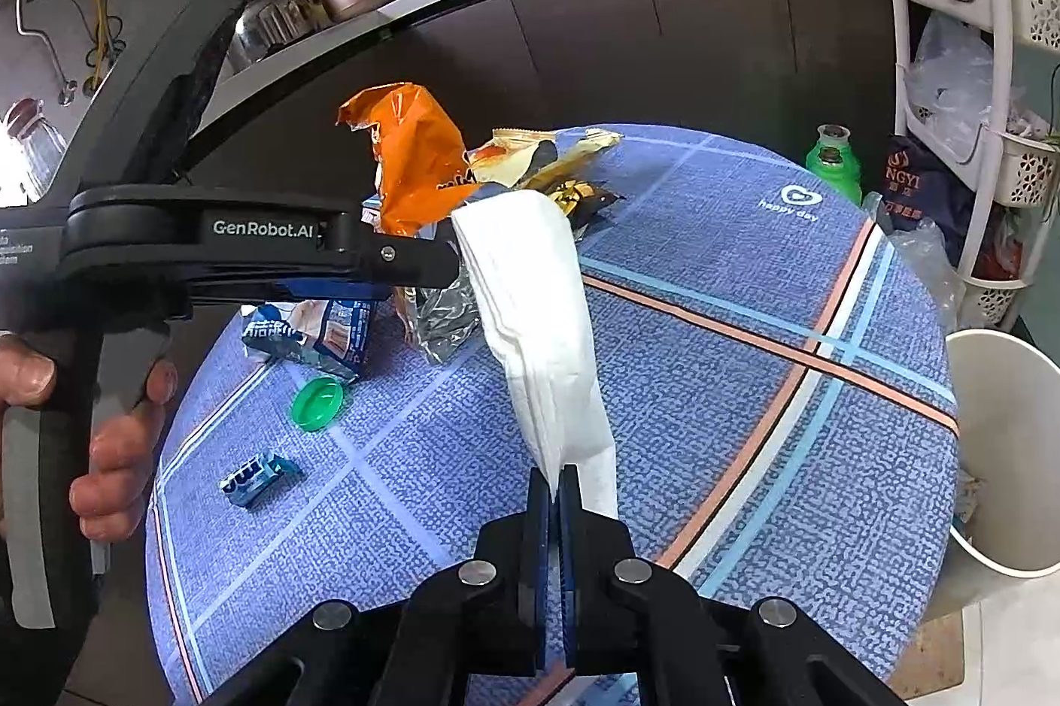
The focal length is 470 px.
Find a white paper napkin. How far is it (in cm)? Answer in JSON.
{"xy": [542, 327], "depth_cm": 12.2}
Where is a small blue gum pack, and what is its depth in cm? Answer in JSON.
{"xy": [259, 470], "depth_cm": 22.6}
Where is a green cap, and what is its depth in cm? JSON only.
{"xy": [317, 404], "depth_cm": 25.9}
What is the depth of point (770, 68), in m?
0.80
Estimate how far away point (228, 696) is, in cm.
4.2
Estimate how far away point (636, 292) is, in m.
0.24
